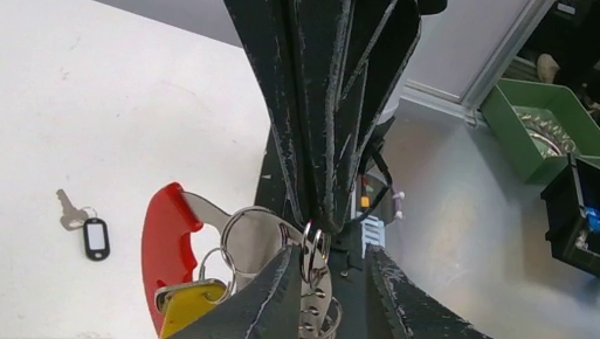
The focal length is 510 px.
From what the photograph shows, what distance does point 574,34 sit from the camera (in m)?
2.27

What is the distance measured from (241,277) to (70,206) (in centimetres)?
41.5

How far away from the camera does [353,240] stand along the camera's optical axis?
605mm

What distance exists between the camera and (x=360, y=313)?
0.54 metres

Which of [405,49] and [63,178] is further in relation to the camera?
[63,178]

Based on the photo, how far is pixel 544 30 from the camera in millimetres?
2376

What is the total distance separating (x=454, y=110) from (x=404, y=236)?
33.4cm

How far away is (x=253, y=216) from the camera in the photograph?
17.3 centimetres

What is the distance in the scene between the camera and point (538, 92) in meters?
0.93

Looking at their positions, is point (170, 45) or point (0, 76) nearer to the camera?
point (0, 76)

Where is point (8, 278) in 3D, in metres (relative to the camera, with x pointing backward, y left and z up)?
(-0.462, 0.256, -0.097)

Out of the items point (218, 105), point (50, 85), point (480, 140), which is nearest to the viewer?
point (50, 85)

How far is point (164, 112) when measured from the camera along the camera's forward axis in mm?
659

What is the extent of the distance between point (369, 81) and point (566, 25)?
2.57m

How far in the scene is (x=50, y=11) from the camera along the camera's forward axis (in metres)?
0.73

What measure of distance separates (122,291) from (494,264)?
0.46 metres

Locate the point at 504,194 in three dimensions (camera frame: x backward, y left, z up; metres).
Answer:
(-0.757, -0.315, -0.039)

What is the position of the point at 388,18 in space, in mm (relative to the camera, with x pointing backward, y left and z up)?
(-173, -30, 51)

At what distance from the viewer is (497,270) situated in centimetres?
64.5

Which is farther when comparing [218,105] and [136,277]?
[218,105]

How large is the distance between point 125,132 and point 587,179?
67.2 centimetres

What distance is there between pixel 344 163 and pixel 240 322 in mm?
78

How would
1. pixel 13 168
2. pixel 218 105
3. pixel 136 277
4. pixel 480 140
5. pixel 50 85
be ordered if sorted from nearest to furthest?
pixel 136 277
pixel 13 168
pixel 50 85
pixel 218 105
pixel 480 140
